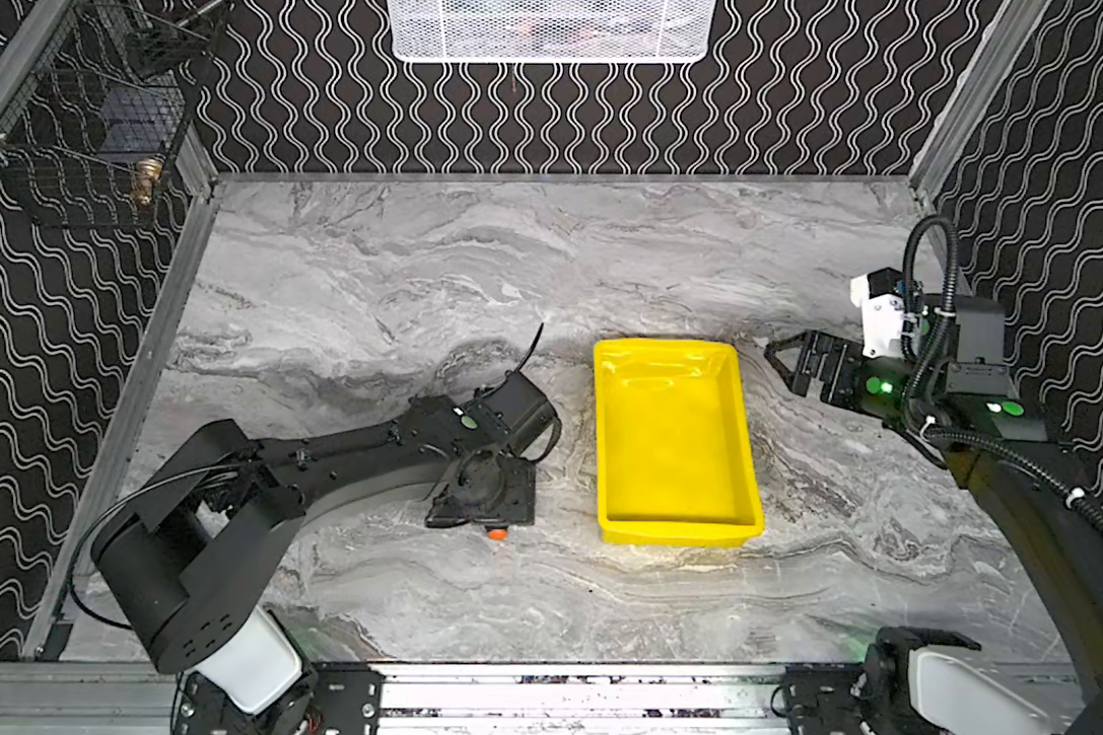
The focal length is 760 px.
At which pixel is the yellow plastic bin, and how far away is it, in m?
(679, 461), 0.905 m
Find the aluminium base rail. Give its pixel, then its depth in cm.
(488, 728), 75.1 cm
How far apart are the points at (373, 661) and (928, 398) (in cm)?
60.6
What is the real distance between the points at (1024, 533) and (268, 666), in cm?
57.6
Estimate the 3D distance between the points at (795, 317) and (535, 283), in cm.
37.1
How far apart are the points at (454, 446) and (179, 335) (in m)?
0.602
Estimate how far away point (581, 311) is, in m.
1.069
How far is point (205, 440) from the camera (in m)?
0.481
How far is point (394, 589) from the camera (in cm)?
83.8
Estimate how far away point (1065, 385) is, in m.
0.936
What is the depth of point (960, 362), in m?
0.630
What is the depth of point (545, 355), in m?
1.024
